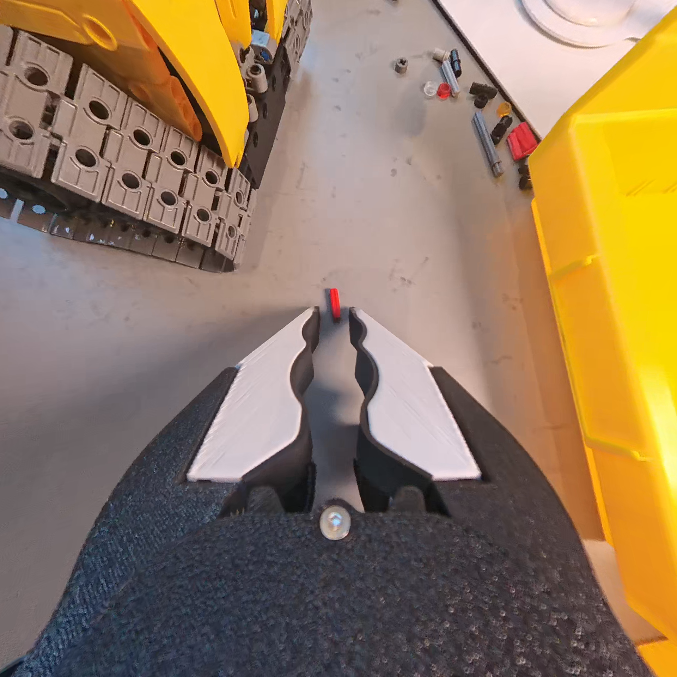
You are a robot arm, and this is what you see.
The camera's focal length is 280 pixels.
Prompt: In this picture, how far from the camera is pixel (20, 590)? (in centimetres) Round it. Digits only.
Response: 13

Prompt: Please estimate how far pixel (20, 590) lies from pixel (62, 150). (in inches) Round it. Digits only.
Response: 8

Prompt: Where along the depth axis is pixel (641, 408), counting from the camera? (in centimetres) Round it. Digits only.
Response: 10

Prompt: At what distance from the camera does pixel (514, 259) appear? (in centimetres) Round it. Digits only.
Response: 16

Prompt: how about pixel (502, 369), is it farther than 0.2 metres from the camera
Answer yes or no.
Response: no

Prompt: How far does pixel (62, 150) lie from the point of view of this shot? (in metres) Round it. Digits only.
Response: 0.08

